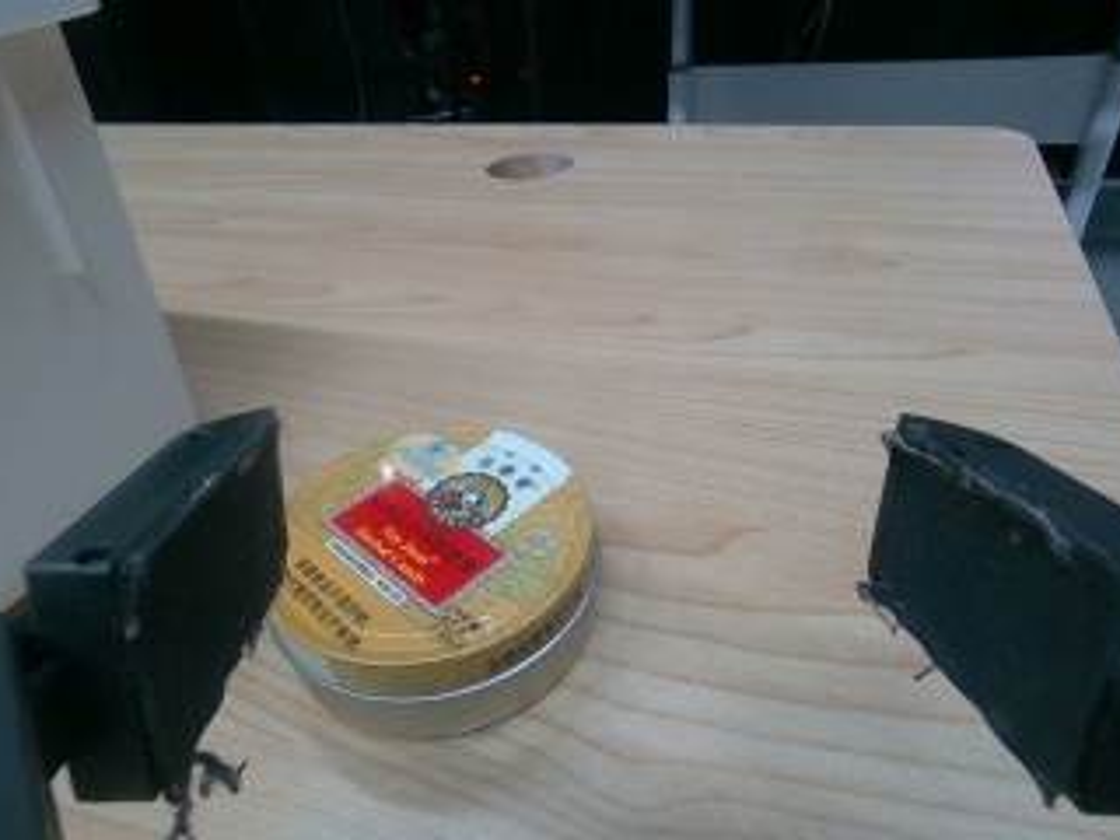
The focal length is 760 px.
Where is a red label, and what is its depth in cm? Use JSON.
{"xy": [435, 554], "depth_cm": 15.4}
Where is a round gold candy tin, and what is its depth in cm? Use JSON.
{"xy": [428, 621], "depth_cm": 14.0}
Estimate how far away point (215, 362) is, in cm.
28.2
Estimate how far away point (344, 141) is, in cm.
52.2
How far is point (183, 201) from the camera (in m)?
0.449
